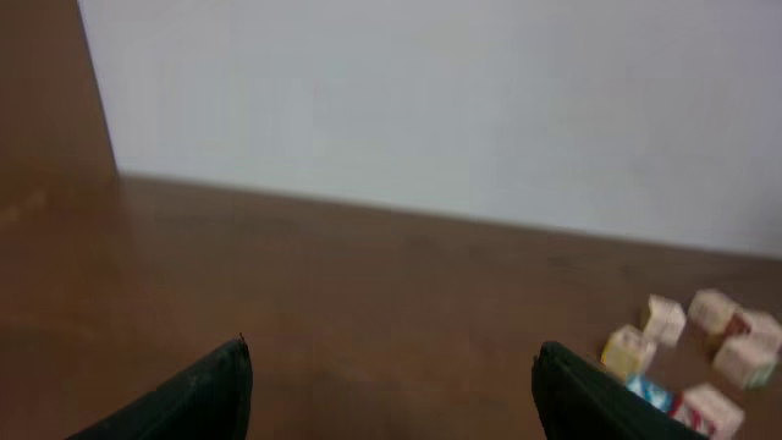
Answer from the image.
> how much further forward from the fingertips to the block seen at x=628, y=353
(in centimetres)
19
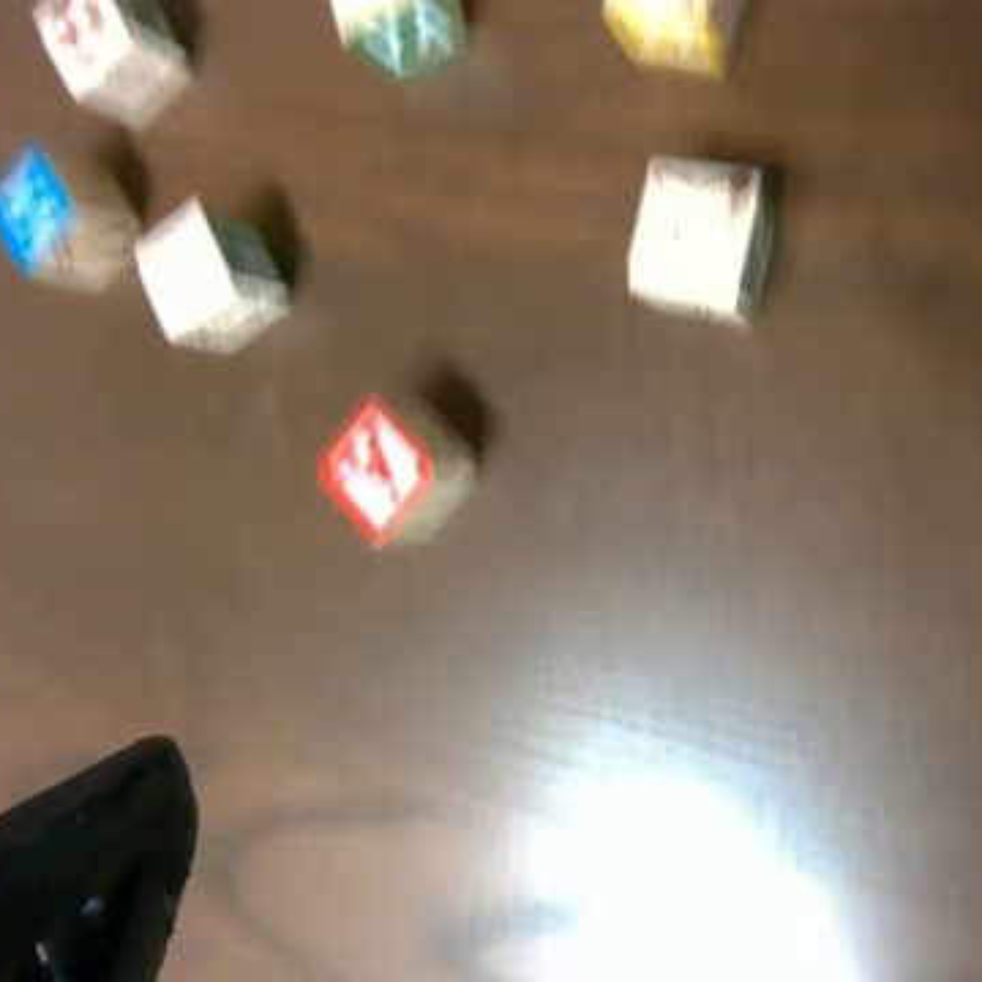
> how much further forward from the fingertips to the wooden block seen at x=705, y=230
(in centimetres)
16
